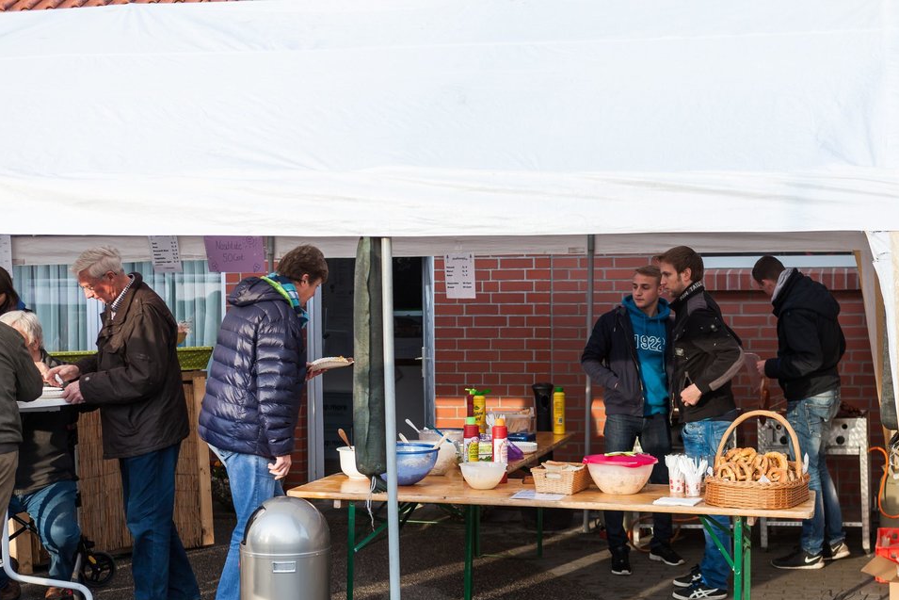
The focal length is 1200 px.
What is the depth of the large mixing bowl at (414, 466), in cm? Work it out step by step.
Opposite edges: (413, 442), (413, 485)
Actual size: about 20.3 cm
Size in the image = 485 - 442 = 43 px
Distance = focal length * actual size / size in the image = 1200 * 20.3 / 43 = 566.5 cm
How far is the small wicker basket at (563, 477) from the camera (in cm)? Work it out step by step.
Opposite edges: (531, 475), (589, 480)
Actual size: about 26.8 cm
Size in the image = sqrt((589 - 531)^2 + (480 - 475)^2) = 58 px
Distance = focal length * actual size / size in the image = 1200 * 26.8 / 58 = 554.5 cm
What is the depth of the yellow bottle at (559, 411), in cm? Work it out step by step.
Opposite edges: (558, 386), (558, 435)
Actual size: about 34.9 cm
Size in the image = 435 - 386 = 49 px
Distance = focal length * actual size / size in the image = 1200 * 34.9 / 49 = 854.7 cm
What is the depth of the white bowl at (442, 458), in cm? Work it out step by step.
Opposite edges: (415, 441), (455, 467)
Actual size: about 24.6 cm
Size in the image = sqrt((455 - 415)^2 + (467 - 441)^2) = 48 px
Distance = focal length * actual size / size in the image = 1200 * 24.6 / 48 = 615.0 cm
